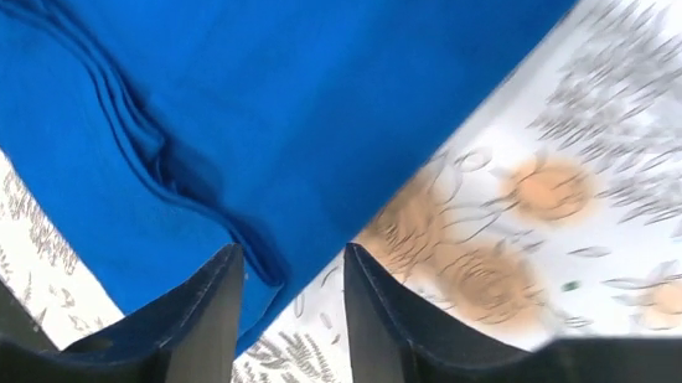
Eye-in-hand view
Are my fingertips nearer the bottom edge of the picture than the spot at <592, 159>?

yes

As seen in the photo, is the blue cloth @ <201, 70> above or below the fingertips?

above

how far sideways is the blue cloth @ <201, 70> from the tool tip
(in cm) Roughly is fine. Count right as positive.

-4

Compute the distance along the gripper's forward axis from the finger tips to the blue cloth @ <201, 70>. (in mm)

83

